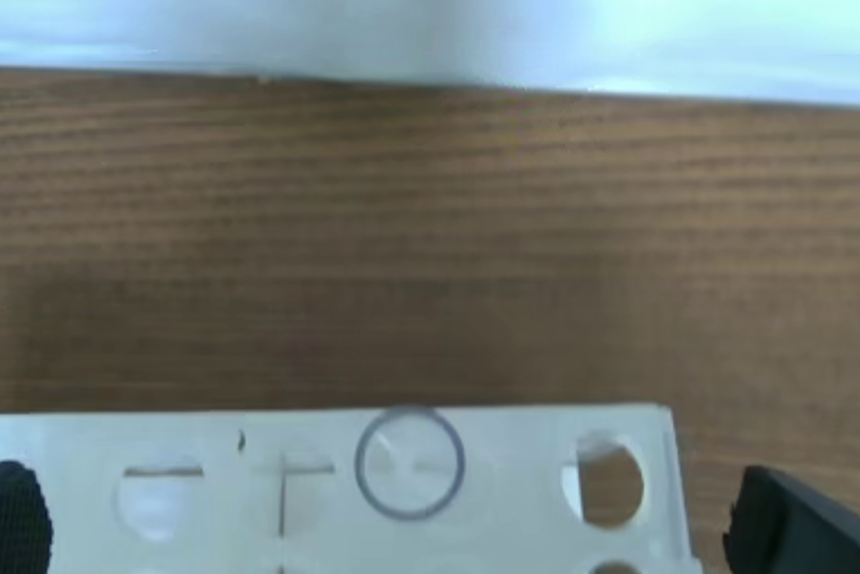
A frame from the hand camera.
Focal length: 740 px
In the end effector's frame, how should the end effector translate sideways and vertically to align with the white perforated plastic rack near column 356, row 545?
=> 0.6 cm left, 3.5 cm down
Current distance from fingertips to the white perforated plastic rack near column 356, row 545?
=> 4.4 cm
